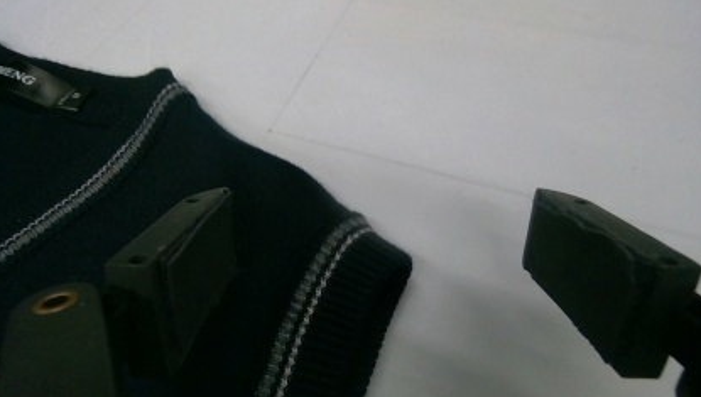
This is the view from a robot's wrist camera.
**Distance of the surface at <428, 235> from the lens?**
about 5.0in

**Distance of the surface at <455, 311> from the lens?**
about 4.4in

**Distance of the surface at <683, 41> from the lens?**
about 6.5in

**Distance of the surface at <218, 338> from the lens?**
about 3.6in

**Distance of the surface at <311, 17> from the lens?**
about 7.7in

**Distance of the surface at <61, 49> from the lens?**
about 7.7in

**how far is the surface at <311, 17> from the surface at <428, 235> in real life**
about 5.4in

